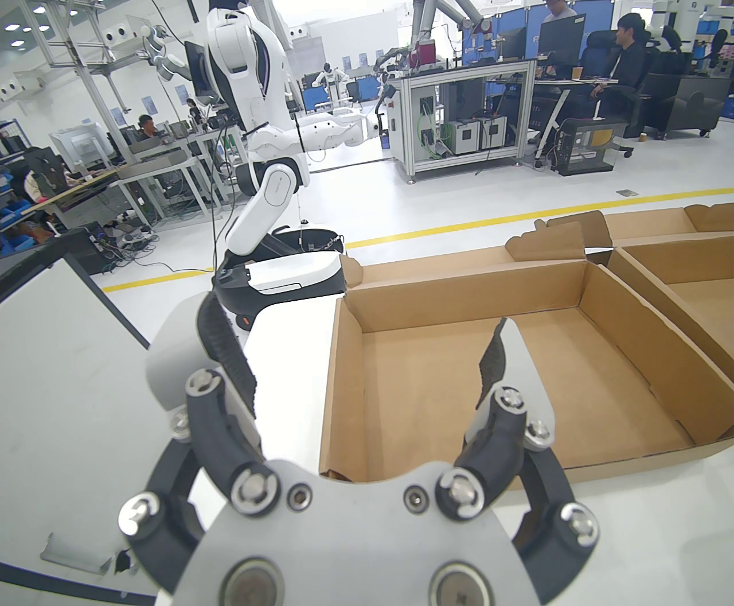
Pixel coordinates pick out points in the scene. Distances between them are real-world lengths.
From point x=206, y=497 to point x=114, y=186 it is 460.1 centimeters.
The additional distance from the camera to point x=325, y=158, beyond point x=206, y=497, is 394.7 centimeters.
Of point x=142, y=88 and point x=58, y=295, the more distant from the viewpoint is point x=142, y=88.
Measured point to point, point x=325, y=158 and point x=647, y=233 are 441.6 centimeters apart.
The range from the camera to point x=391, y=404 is 29.3 centimeters.
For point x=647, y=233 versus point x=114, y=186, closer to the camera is point x=647, y=233.
